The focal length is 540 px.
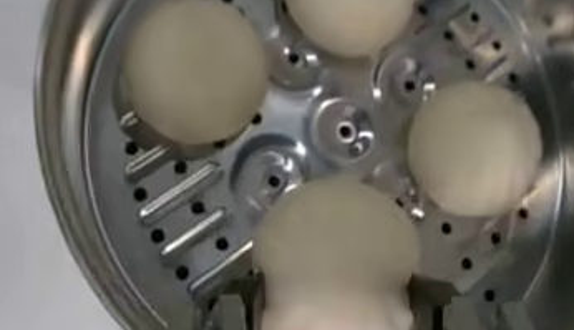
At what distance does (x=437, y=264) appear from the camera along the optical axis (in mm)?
300

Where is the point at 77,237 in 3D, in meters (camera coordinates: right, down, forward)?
(-0.079, 0.027, 0.208)

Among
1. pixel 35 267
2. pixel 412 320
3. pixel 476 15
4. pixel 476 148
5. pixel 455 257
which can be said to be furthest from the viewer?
pixel 35 267

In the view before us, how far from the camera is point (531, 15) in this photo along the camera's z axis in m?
0.310

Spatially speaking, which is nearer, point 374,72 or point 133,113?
point 133,113

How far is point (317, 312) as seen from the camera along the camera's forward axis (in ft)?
0.742

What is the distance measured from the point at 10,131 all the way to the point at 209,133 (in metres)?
0.232

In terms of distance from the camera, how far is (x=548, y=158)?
0.303 meters

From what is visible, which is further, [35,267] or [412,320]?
[35,267]

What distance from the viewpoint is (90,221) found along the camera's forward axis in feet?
0.791

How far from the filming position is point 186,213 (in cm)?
28.7

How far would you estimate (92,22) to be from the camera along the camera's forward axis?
0.850ft

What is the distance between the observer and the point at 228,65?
26.6 centimetres

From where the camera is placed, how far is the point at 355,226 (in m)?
0.231

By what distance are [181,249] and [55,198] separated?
0.086m

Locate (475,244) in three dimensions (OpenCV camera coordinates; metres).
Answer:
(0.106, 0.045, 0.302)

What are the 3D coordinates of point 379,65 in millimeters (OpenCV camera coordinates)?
(55, -59, 319)

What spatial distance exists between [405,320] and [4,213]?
1.062 ft

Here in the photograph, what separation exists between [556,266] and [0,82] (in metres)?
0.416

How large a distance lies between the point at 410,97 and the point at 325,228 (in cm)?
12.2

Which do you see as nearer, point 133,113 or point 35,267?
point 133,113

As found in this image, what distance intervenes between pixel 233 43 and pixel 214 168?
0.220 ft

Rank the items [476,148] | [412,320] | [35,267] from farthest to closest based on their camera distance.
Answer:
[35,267], [476,148], [412,320]
